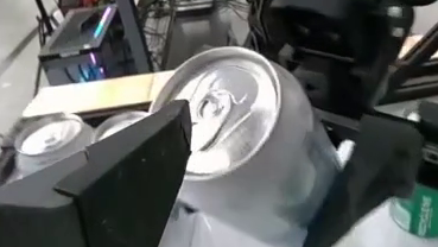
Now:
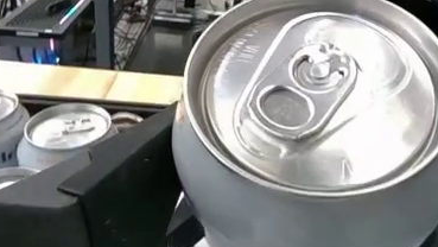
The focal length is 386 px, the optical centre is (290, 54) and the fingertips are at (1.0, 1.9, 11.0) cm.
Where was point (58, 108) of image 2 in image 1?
[114, 119]
